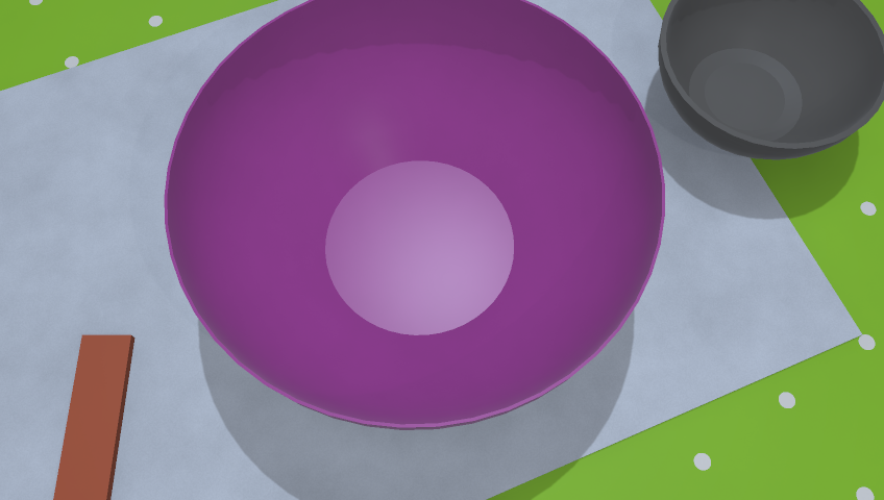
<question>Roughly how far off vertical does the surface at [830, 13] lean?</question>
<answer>roughly 18°</answer>
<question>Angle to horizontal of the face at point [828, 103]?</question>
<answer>roughly 50°</answer>
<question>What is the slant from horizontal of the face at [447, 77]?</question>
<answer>roughly 46°</answer>
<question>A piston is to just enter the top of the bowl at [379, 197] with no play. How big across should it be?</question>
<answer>roughly 21.1 centimeters</answer>
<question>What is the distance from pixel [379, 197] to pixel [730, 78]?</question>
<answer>roughly 21.1 centimeters</answer>
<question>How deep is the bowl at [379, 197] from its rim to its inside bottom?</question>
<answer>roughly 7.6 centimeters</answer>
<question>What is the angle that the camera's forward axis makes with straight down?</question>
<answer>roughly 22°</answer>
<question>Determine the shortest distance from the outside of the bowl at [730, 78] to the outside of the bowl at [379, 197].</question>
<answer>roughly 4.4 centimeters</answer>
